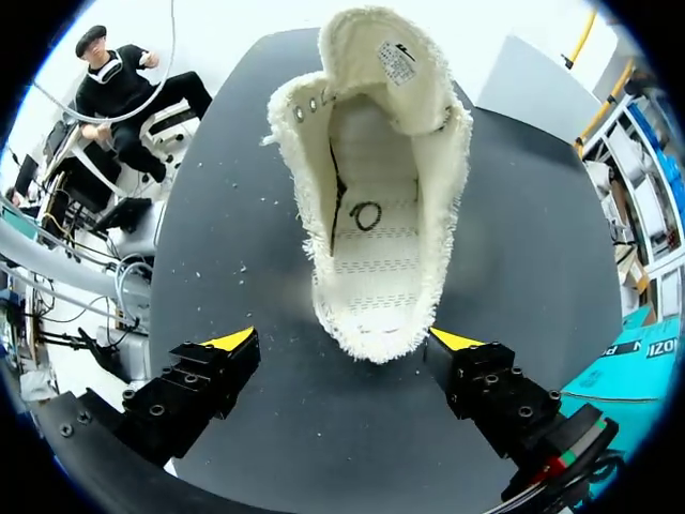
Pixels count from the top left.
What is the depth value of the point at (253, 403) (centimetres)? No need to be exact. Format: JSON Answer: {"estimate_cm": 13}
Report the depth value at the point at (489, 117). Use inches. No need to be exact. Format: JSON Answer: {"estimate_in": 9}
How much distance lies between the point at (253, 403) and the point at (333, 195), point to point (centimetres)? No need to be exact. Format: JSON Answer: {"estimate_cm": 17}
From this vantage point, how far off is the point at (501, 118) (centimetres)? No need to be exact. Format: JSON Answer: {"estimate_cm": 23}
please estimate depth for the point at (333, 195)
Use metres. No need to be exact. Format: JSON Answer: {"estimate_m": 0.16}
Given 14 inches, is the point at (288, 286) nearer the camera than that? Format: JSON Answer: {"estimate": true}
